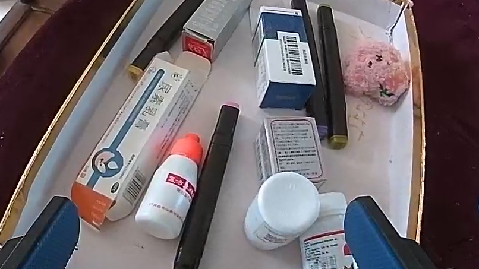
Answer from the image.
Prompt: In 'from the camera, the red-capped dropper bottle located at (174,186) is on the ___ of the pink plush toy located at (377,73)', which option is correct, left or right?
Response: Left.

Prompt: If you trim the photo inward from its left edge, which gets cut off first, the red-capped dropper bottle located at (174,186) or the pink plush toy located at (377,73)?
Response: The red-capped dropper bottle.

